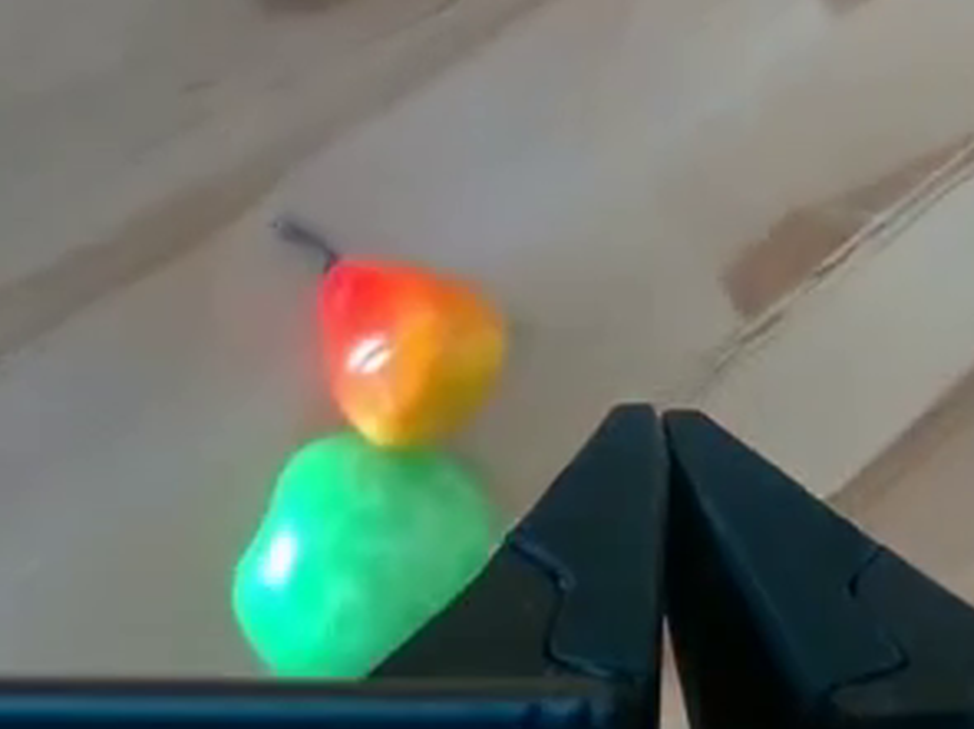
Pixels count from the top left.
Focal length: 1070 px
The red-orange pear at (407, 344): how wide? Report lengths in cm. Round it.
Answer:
3cm.
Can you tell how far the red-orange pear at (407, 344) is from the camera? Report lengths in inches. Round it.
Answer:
7in.
